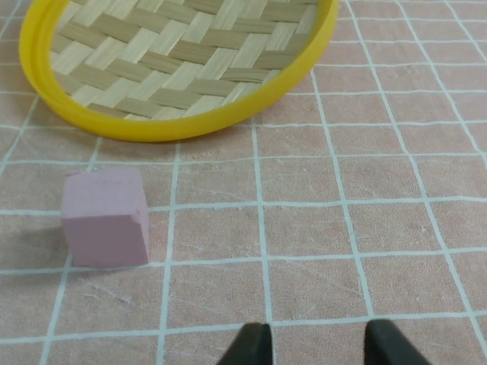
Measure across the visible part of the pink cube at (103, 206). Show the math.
Real span ≈ 4.7 cm
Opposite edges: (101, 170), (108, 267)
Span in pixels = √((108 − 101)² + (267 − 170)²) = 97 px
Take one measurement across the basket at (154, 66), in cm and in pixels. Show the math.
Real span ≈ 19.9 cm
Opposite edges: (22, 66), (311, 66)
Span in pixels = 311 − 22 = 289 px
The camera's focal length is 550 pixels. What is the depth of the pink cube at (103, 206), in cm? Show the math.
Depth = focal length × real span ÷ span in pixels = 550 × 4.7 ÷ 97 = 26.6 cm
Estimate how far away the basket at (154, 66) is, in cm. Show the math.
Depth = focal length × real span ÷ span in pixels = 550 × 19.9 ÷ 289 = 37.9 cm
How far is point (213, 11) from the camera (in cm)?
40.4
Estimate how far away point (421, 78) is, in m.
0.411
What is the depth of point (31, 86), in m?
0.380
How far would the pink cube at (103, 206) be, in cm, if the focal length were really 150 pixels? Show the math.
Depth = focal length × real span ÷ span in pixels = 150 × 4.7 ÷ 97 = 7.3 cm
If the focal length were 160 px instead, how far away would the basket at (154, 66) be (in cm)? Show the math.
Depth = focal length × real span ÷ span in pixels = 160 × 19.9 ÷ 289 = 11.0 cm
